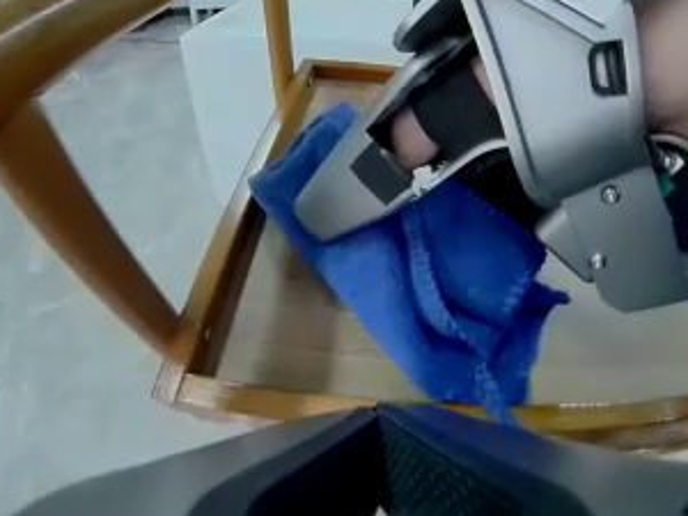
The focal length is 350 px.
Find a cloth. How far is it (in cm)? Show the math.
Pixel: (423, 264)
Opposite edges: (359, 319), (480, 198)
Apparent span = sqrt((480 - 359)^2 + (319 - 198)^2) = 171 px
True span: about 7.2 cm
Depth = focal length * true span / apparent span = 350 * 7.2 / 171 = 14.7 cm
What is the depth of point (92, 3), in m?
0.068
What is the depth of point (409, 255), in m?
0.141
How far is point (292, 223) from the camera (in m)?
0.160
